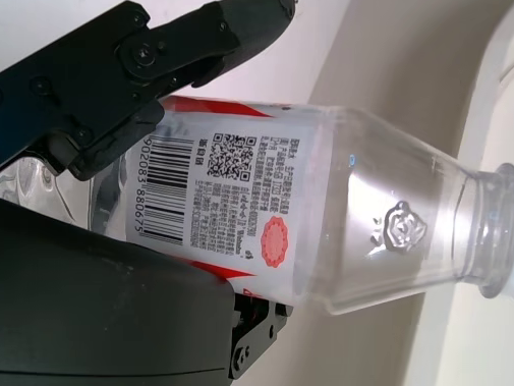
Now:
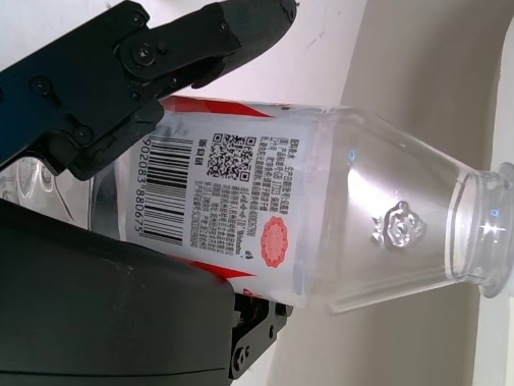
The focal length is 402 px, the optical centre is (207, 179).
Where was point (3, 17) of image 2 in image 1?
out of view
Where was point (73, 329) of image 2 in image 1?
on the gripper
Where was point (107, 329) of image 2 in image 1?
on the gripper
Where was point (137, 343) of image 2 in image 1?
on the gripper
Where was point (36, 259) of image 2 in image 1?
on the gripper
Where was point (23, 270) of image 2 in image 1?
on the gripper
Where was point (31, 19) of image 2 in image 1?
out of view
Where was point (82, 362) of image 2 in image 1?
on the gripper
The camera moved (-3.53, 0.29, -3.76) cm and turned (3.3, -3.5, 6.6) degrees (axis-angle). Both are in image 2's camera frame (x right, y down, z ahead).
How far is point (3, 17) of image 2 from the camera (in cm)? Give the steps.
Match in image 1: out of view, so can't triangulate
Estimated depth ~ 19.2 cm
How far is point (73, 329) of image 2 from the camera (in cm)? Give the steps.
Match in image 1: it moves with the camera, so can't triangulate
Estimated depth ~ 6.2 cm
